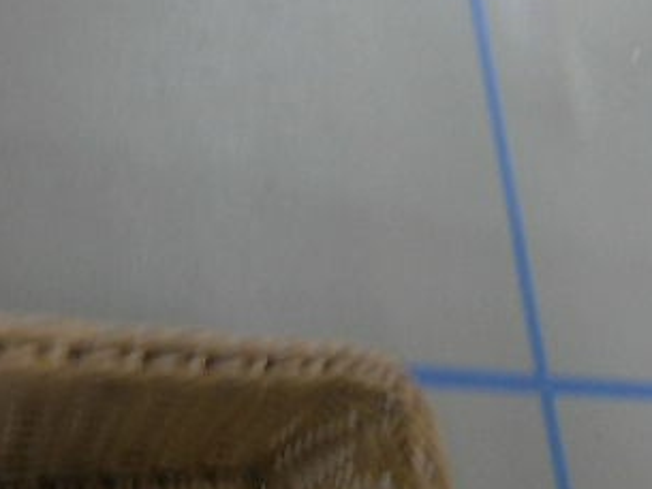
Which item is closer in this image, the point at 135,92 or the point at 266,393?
the point at 266,393

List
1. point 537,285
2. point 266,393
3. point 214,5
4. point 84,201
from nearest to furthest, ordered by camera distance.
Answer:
point 266,393 < point 84,201 < point 214,5 < point 537,285

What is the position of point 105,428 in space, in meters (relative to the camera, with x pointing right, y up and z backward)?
(-0.073, -0.061, -0.323)

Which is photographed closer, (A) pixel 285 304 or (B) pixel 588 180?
(A) pixel 285 304

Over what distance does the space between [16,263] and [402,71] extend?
28.2 centimetres

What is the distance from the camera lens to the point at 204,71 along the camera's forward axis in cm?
48.4

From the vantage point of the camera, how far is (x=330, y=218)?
498 millimetres

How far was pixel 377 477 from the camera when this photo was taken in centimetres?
36.3

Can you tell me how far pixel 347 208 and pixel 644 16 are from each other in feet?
1.333

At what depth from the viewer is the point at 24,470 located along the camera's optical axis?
32.6 centimetres

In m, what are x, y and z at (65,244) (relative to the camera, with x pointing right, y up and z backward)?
(-0.106, 0.000, -0.398)

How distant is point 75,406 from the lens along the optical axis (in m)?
0.304

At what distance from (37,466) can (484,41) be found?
1.403 ft

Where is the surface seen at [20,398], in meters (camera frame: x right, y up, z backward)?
(-0.091, -0.046, -0.290)

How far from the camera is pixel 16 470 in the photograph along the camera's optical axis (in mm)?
324

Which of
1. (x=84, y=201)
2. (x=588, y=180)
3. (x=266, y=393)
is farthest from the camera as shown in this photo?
(x=588, y=180)

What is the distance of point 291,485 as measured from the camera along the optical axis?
37.6 cm

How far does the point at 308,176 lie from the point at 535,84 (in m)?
0.230

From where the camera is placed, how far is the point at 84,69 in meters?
0.439

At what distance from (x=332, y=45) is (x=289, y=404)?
258 millimetres

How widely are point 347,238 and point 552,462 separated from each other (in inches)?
6.44

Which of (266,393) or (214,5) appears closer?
(266,393)

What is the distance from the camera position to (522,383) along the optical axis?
1.771 ft
